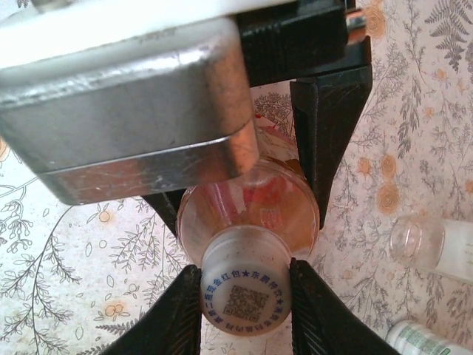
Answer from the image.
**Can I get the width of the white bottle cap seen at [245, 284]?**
2.7 cm

